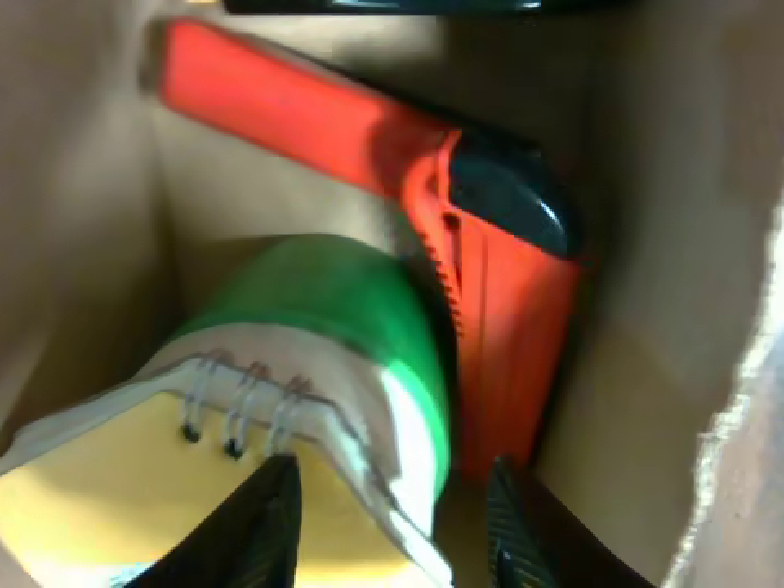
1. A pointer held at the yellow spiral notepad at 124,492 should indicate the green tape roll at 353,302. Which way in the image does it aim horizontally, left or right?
Right.
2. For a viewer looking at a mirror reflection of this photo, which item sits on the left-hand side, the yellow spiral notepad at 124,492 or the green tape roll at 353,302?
The green tape roll.
